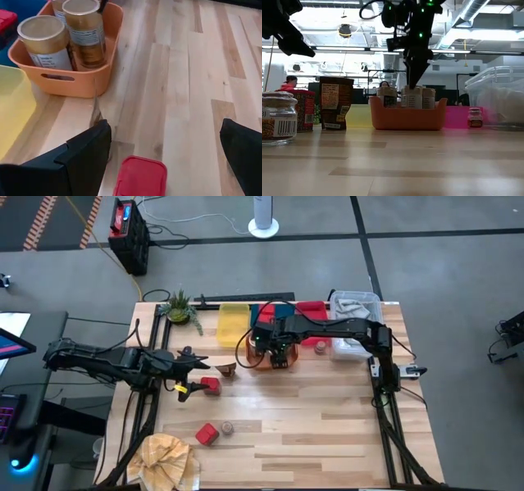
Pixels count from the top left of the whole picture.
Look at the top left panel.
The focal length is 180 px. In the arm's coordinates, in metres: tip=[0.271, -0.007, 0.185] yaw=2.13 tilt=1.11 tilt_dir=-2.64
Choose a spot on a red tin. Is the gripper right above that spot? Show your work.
Red tin: pixel (140, 176)
Going straight down, the gripper lands at: (148, 181)
Offset right in the picture ≈ -0.008 m
Offset up in the picture ≈ 0.004 m
Picture right, in the arm's axes = (cos(yaw), sin(yaw)) = (cos(2.13), sin(2.13)) = (-0.531, 0.848)
Picture up, in the arm's axes = (-sin(yaw), cos(yaw)) = (-0.848, -0.531)
Move = offset right * picture right + offset up * picture up = -0.008 * (-0.531, 0.848) + 0.004 * (-0.848, -0.531) = (0.001, -0.009) m
Target = tip + move = (0.271, -0.007) + (0.001, -0.009) = (0.272, -0.016) m
Length of the move = sqrt(0.001^2 + (-0.009)^2) = 0.009 m
Lined up (within 0.02 m)? 0.009 < 0.02, so yes
